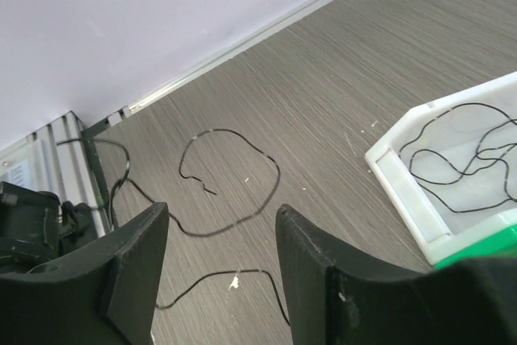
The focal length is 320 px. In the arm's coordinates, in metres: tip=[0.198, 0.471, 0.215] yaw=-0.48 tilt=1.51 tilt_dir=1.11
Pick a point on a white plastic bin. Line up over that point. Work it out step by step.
White plastic bin: at (446, 230)
Spot straight below the gripper: (277, 309)
Error right in the picture ≈ 0.148 m
Error up in the picture ≈ 0.039 m
Picture right, in the arm's axes = (cos(yaw), sin(yaw)) = (cos(-0.48), sin(-0.48)) = (0.887, -0.462)
Picture up, in the arm's axes = (-sin(yaw), cos(yaw)) = (0.462, 0.887)
Move = error right × picture right + error up × picture up = 0.148 × (0.887, -0.462) + 0.039 × (0.462, 0.887) = (0.149, -0.034) m
Goal = tip + move = (0.198, 0.471) + (0.149, -0.034) = (0.347, 0.437) m
Length of the move = √(0.149² + (-0.034)²) = 0.153 m
Lined up before the move (within 0.02 m)? 0.153 ≥ 0.02, so no
